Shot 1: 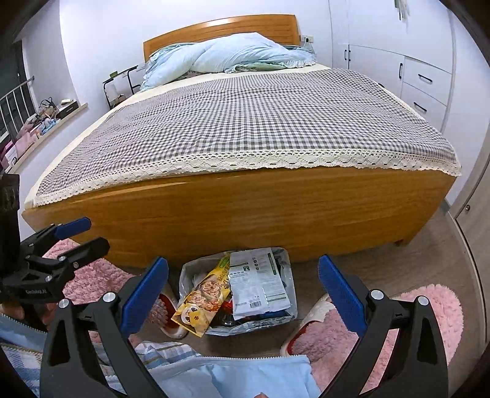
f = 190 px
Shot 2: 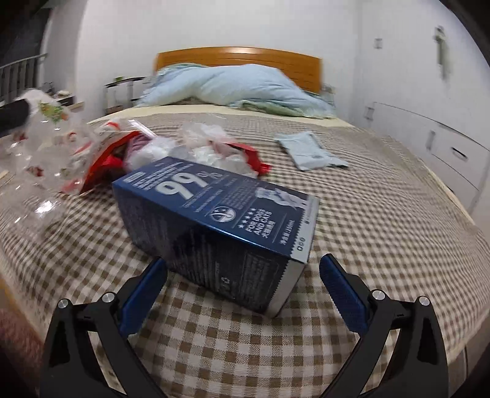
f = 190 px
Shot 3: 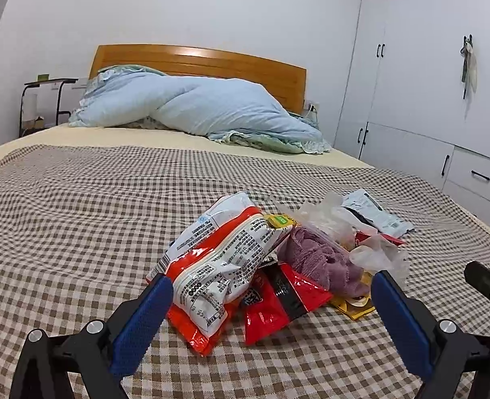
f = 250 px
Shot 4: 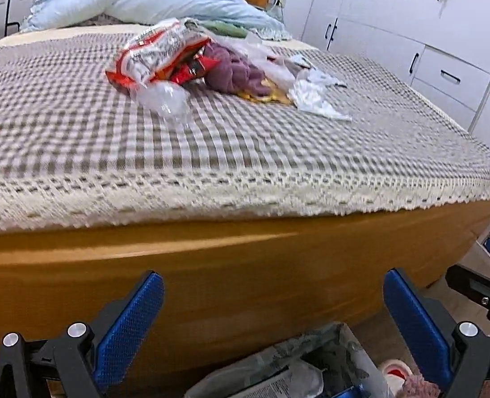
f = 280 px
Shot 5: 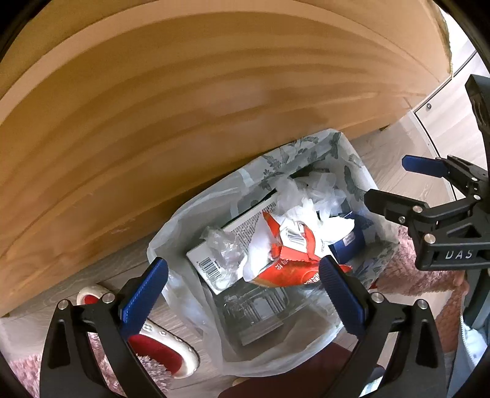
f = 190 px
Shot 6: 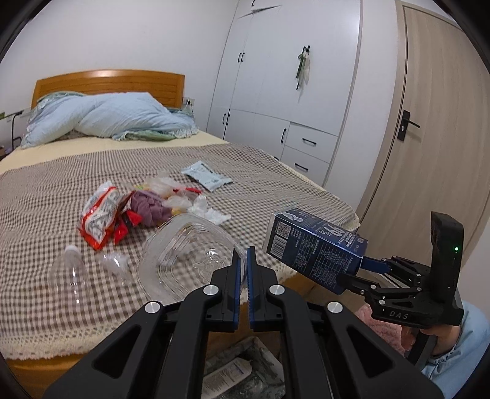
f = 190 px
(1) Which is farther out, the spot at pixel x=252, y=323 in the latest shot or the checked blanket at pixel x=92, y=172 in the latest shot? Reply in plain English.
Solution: The checked blanket at pixel x=92, y=172 in the latest shot, I'd say.
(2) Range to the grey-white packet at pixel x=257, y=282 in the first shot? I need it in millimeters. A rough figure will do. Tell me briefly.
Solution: Close to 401mm.
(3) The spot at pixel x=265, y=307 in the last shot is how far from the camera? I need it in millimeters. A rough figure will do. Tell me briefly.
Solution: About 72mm from the camera.
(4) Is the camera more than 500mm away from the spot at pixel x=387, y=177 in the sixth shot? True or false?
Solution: true
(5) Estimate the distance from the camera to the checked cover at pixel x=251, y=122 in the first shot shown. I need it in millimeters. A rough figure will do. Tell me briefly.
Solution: Maybe 374mm.
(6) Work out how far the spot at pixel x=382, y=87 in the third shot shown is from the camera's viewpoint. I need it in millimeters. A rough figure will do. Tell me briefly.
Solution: Depth: 1530mm.
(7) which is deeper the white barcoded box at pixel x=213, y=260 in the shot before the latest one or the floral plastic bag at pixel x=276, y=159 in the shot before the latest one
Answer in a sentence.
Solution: That's the white barcoded box.
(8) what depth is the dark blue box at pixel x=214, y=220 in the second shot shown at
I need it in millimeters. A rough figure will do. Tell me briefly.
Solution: Looks like 86mm.
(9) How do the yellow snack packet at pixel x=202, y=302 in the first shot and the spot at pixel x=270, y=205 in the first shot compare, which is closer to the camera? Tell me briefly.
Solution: Closer: the spot at pixel x=270, y=205 in the first shot
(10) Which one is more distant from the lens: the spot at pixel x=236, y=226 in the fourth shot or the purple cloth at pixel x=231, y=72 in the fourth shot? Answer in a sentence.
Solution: The purple cloth at pixel x=231, y=72 in the fourth shot is more distant.
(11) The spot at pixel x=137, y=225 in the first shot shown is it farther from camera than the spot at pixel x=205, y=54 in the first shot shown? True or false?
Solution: false
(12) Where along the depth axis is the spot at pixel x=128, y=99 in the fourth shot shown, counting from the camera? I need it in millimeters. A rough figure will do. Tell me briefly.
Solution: About 249mm from the camera.
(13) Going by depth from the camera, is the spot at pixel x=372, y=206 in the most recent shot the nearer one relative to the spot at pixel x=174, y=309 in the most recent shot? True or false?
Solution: false
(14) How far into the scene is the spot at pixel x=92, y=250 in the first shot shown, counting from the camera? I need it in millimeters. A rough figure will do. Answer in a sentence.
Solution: The camera is 112mm from the spot at pixel x=92, y=250 in the first shot shown.
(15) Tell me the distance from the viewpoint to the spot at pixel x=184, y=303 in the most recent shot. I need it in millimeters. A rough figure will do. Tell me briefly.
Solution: Depth: 70mm.
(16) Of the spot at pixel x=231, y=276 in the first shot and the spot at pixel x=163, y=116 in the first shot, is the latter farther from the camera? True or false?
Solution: true
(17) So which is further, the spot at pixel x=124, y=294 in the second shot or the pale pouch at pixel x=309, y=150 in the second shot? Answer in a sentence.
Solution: The pale pouch at pixel x=309, y=150 in the second shot is the farther one.
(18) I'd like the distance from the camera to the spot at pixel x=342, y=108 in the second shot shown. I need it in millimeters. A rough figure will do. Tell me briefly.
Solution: 1671mm.
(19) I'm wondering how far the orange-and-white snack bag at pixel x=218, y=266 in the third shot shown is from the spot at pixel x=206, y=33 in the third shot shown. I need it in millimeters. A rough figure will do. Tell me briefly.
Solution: approx 2034mm
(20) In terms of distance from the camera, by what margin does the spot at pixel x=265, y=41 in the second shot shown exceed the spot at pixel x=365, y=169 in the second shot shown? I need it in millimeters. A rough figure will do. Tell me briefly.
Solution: Something like 1047mm.
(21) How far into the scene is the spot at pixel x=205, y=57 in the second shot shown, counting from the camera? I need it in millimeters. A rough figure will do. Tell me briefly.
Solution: 1462mm.
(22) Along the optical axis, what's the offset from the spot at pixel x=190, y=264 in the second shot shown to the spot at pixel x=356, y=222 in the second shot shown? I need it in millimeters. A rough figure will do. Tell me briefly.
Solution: Something like 84mm.
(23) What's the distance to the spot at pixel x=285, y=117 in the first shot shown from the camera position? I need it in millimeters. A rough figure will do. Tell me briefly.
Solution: Maybe 383mm.
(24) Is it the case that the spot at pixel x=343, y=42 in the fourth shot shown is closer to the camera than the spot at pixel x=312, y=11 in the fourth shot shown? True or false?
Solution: true
